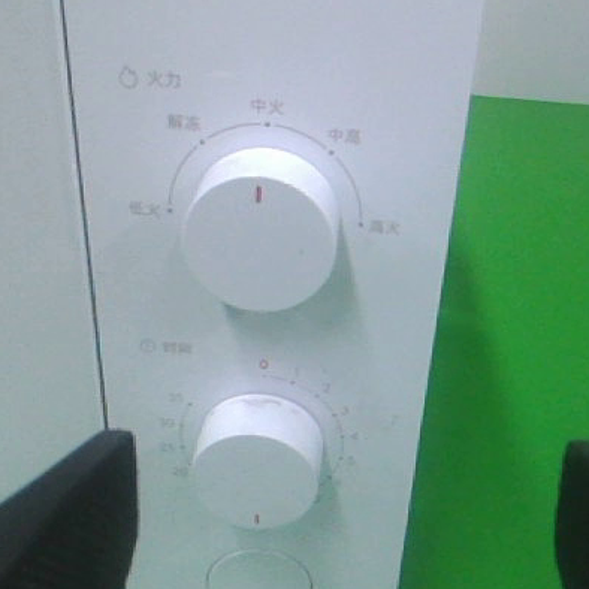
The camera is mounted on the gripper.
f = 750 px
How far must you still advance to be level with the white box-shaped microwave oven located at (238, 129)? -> Roughly 7.8 cm ahead of the tips.
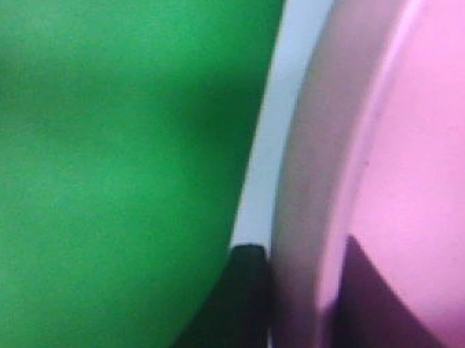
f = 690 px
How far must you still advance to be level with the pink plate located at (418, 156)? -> Roughly 2.1 cm ahead of the tips.
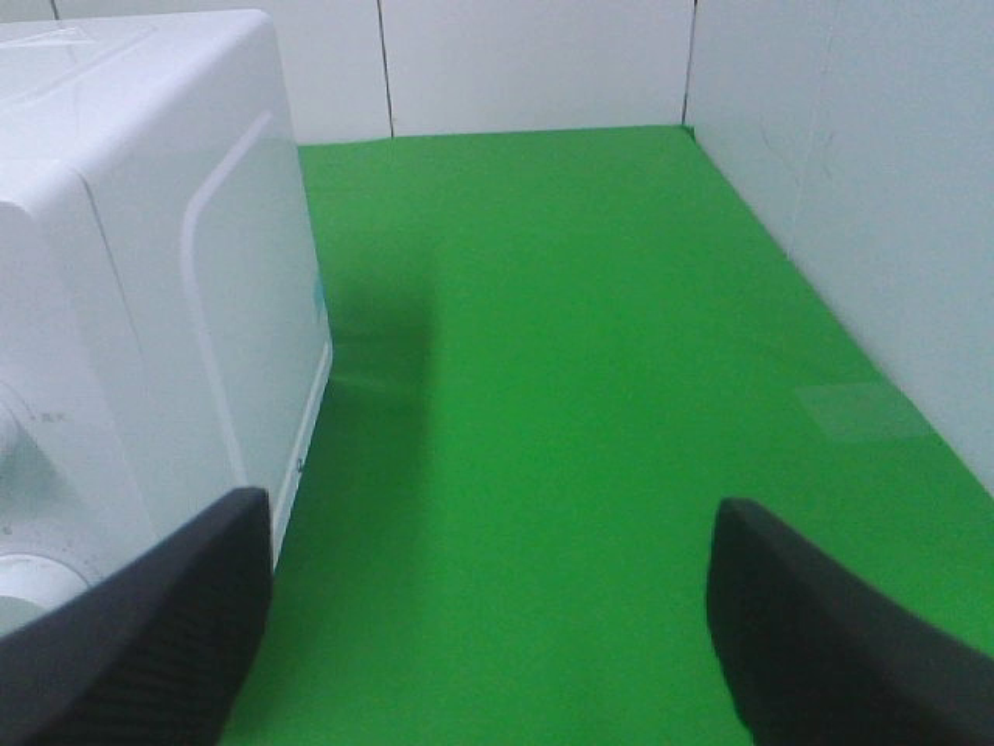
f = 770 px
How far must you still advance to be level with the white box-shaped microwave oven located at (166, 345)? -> Roughly 15.7 cm ahead of the tips.
